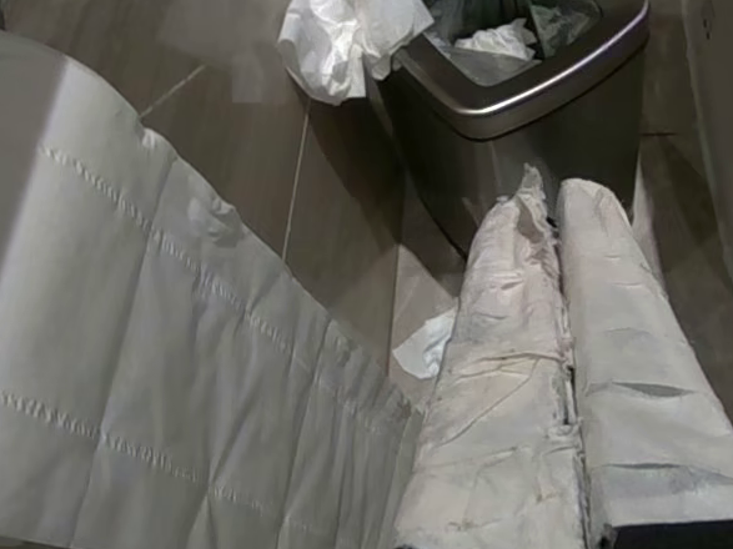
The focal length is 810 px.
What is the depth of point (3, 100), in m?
0.17
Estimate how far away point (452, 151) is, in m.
0.62
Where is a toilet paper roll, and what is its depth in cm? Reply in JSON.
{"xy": [36, 363], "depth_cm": 16.0}
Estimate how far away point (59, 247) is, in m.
0.17
